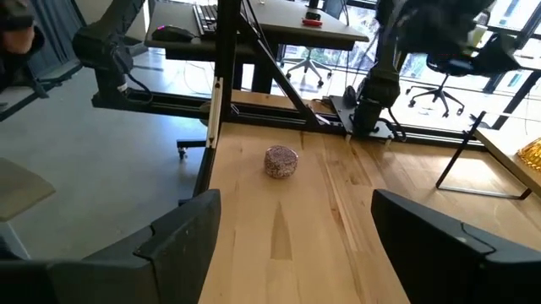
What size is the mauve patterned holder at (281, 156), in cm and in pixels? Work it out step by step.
Physical span ≈ 5.8 cm
Edges: (265, 159), (296, 165)
Span in pixels = √((296 − 265)² + (165 − 159)²) = 32 px
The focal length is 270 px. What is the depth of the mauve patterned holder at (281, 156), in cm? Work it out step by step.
Distance from the camera = focal length × physical span ÷ span in pixels = 270 × 5.8 ÷ 32 = 48.9 cm
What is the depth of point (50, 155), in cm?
161.1
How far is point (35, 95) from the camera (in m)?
2.12
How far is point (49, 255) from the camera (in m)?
1.13
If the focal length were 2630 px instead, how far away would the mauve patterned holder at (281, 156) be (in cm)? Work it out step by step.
Distance from the camera = focal length × physical span ÷ span in pixels = 2630 × 5.8 ÷ 32 = 476.7 cm
